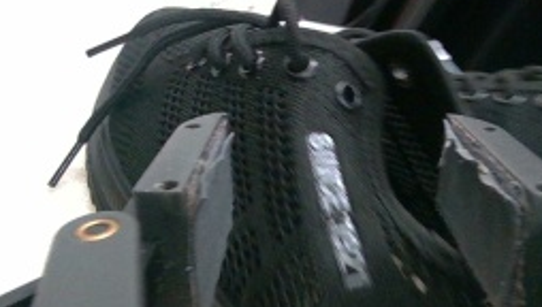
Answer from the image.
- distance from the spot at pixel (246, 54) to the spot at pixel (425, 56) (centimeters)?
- Best guess: 10.6 cm.
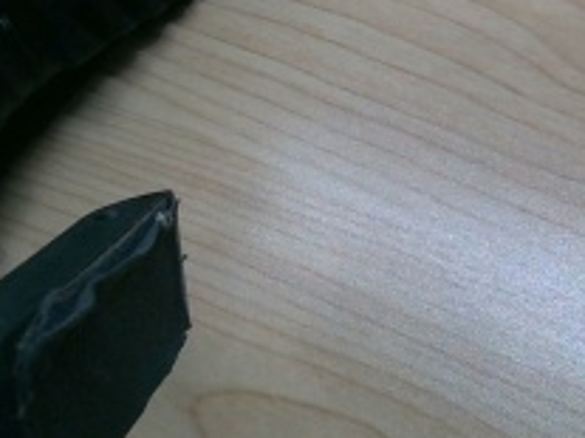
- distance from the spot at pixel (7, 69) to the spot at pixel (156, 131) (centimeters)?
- Best guess: 3.2 cm.
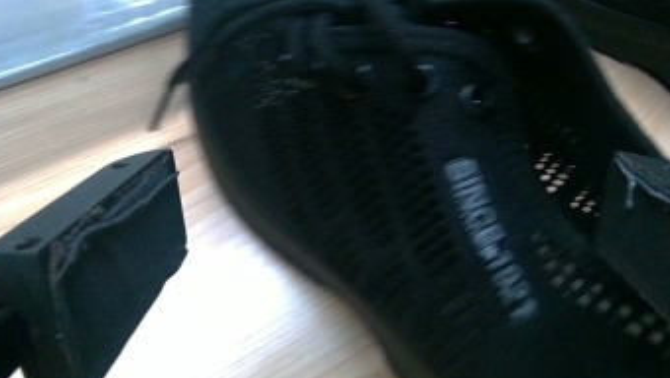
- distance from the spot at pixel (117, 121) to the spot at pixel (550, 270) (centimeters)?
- Best guess: 19.6 cm.
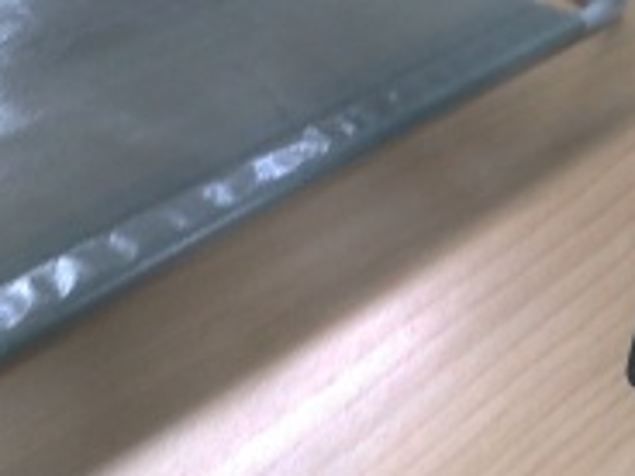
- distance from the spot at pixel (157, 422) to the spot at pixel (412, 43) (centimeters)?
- Best guess: 23.1 cm.
